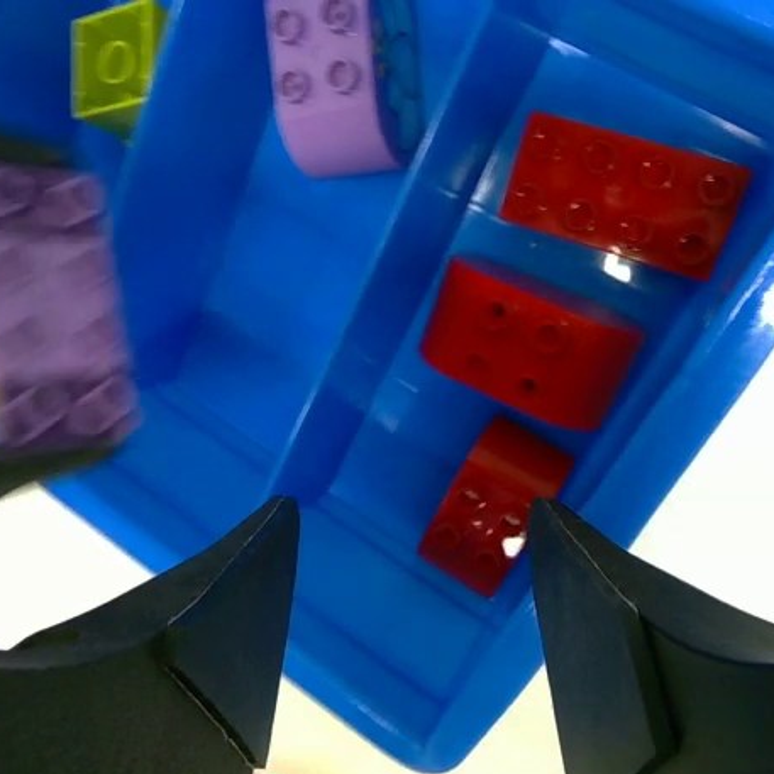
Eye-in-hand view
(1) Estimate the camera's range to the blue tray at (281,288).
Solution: 25.4 cm
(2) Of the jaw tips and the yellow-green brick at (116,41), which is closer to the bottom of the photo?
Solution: The jaw tips
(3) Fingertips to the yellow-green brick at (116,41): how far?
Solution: 17.8 cm
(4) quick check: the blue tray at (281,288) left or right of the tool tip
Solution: Left
